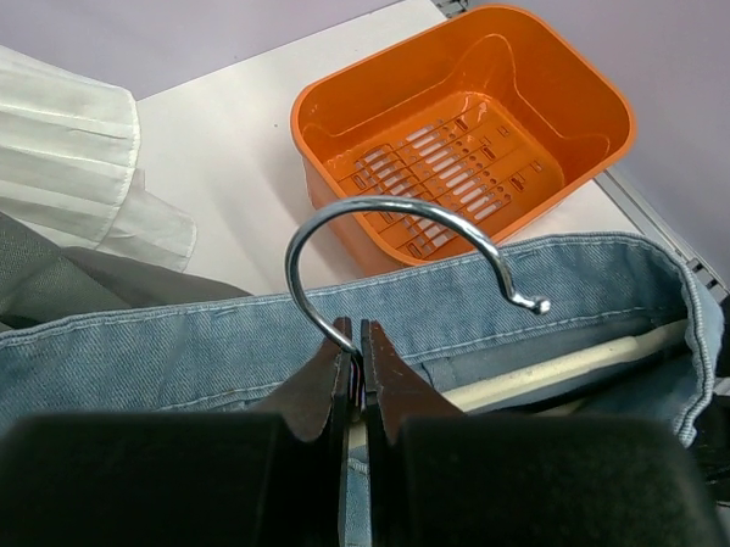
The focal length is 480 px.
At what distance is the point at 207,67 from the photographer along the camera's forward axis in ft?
2.418

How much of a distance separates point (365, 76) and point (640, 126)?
44.8 centimetres

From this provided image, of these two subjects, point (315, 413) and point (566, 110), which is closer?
point (315, 413)

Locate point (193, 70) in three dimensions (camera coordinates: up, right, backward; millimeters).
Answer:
(313, -264, -725)

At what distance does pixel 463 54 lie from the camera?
0.689m

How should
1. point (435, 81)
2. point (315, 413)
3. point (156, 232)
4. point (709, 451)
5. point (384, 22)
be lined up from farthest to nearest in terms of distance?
point (384, 22) → point (435, 81) → point (709, 451) → point (156, 232) → point (315, 413)

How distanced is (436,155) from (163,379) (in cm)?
60.7

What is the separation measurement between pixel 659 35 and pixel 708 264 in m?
0.351

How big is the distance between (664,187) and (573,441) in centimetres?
85.6

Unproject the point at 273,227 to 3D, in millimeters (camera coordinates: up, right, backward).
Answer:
(64, -127, -661)

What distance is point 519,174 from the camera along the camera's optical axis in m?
0.706

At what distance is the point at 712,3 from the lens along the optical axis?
0.570m

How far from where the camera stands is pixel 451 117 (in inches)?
29.26

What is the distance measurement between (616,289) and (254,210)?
560 millimetres

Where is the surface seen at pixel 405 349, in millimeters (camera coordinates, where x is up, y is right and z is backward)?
(-30, 16, -191)

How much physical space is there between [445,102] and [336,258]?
12.29 inches

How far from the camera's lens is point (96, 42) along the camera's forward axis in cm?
60.4

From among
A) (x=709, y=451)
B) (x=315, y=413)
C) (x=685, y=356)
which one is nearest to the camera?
(x=315, y=413)

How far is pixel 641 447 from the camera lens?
33mm

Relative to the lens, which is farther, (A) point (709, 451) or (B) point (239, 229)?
(B) point (239, 229)

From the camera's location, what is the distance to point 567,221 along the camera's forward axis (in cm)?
70.8

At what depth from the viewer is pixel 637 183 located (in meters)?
0.775

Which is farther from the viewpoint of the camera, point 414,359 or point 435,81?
point 435,81
